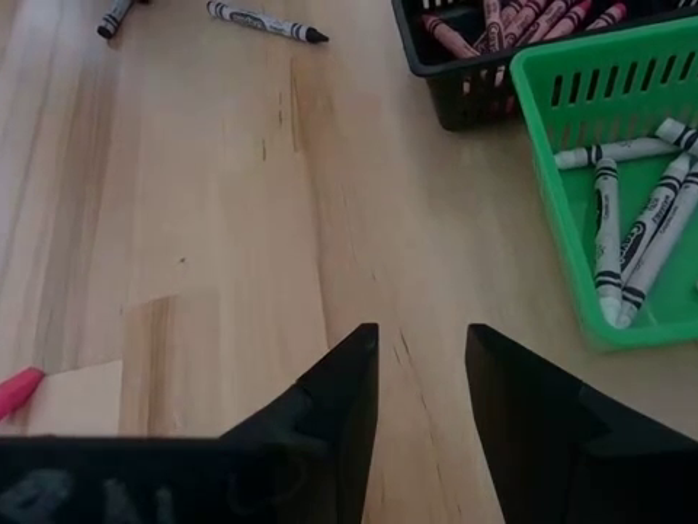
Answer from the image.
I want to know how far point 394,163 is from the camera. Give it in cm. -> 23 centimeters
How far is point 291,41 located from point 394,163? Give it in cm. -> 12 centimeters
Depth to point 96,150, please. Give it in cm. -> 28 centimeters
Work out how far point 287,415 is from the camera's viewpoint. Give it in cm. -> 6 centimeters
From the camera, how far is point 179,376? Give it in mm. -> 205 millimeters
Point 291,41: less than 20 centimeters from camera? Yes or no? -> no
